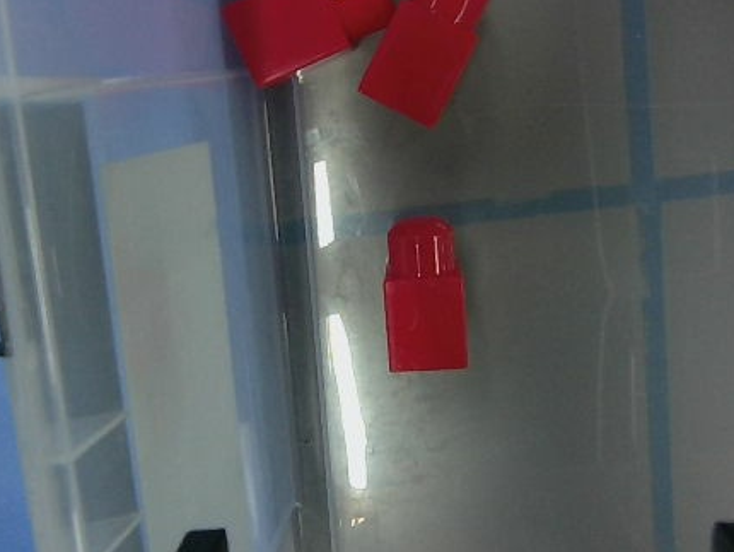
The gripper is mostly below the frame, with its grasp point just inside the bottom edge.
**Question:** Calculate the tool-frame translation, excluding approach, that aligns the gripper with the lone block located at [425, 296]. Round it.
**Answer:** 0.01 meters left, 0.03 meters up.

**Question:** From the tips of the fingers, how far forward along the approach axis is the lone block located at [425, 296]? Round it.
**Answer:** About 0.14 meters.

